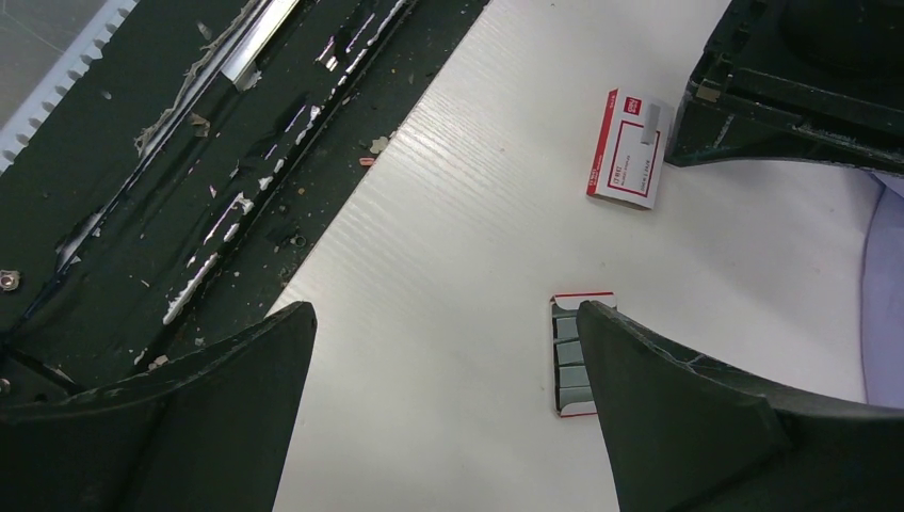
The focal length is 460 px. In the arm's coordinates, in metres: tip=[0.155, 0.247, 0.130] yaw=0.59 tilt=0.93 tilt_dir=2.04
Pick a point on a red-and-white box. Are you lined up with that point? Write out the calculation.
Red-and-white box: at (626, 171)
Going straight down, the gripper lands at: (414, 292)
Error right in the image ≈ 0.130 m
Error up in the image ≈ 0.074 m
Image right, in the arm's axes = (cos(yaw), sin(yaw)) = (cos(0.59), sin(0.59)) = (0.831, 0.556)
Image up, in the arm's axes = (-sin(yaw), cos(yaw)) = (-0.556, 0.831)
Move = error right * image right + error up * image up = 0.130 * (0.831, 0.556) + 0.074 * (-0.556, 0.831) = (0.067, 0.134) m
Target = tip + move = (0.155, 0.247) + (0.067, 0.134) = (0.222, 0.381) m
Length of the move = sqrt(0.067^2 + 0.134^2) = 0.150 m
Lined up (within 0.02 m)? 0.150 >= 0.02, so no
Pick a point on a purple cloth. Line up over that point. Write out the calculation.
Purple cloth: at (883, 260)
Going straight down, the gripper lands at: (414, 292)
Error right in the image ≈ 0.309 m
Error up in the image ≈ 0.018 m
Image right, in the arm's axes = (cos(yaw), sin(yaw)) = (cos(0.59), sin(0.59)) = (0.831, 0.556)
Image up, in the arm's axes = (-sin(yaw), cos(yaw)) = (-0.556, 0.831)
Move = error right * image right + error up * image up = 0.309 * (0.831, 0.556) + 0.018 * (-0.556, 0.831) = (0.247, 0.187) m
Target = tip + move = (0.155, 0.247) + (0.247, 0.187) = (0.402, 0.434) m
Length of the move = sqrt(0.247^2 + 0.187^2) = 0.310 m
Already lined up (within 0.02 m)? 0.310 >= 0.02, so no
